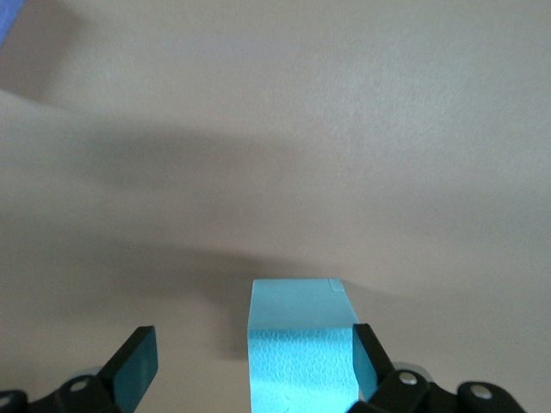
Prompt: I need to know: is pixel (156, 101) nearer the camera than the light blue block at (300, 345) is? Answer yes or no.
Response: no

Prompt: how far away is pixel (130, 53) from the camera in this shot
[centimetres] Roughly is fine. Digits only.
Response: 19

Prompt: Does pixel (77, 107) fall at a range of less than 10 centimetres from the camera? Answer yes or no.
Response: no

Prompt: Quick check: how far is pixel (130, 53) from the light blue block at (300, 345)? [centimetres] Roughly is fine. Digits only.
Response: 19

